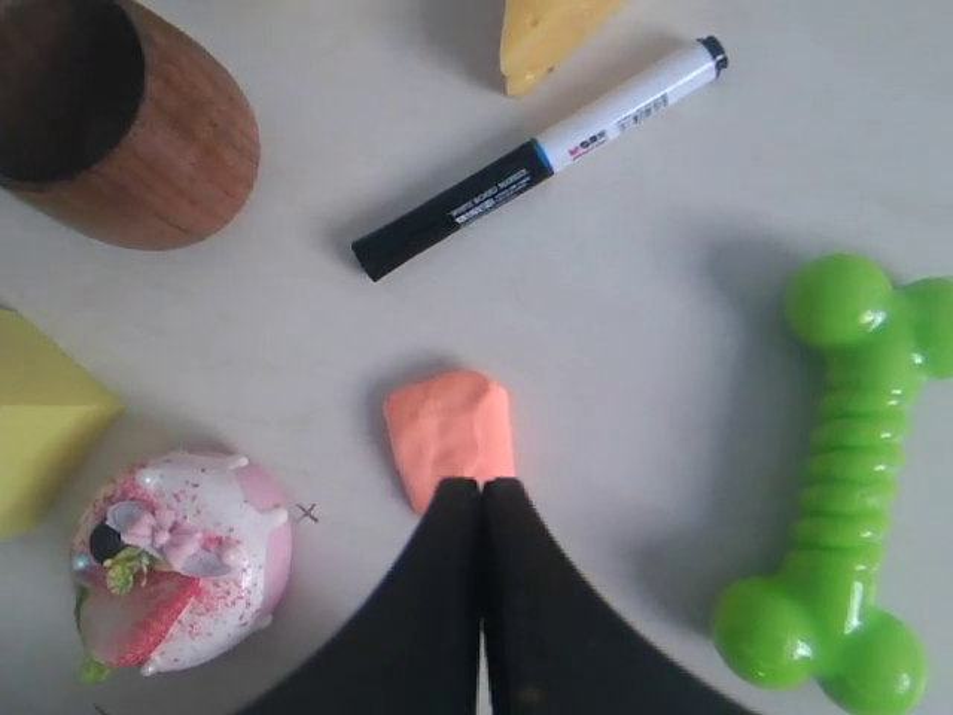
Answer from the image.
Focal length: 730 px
**distance gripper fingertips→the cheese wedge at <544, 30> (centimetres)? Number only.**
18.6

**How far is the green bone toy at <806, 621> displaced vertically from the end effector's aim, in the end effector frame (centimetres)?**
down 8.1

**What lateral correction lines the TCP up with the yellow block at <57, 410> (centimetres)?**
left 14.0

**Left of the end effector or right of it, where's the green bone toy?**
right

**gripper pushed 30 centimeters where it points... still short of the yellow block at <57, 410>? True or false?**
false

**If the gripper moves 10 centimeters in the direction it points, is it still short of the green bone toy, or not? True or false?**
false

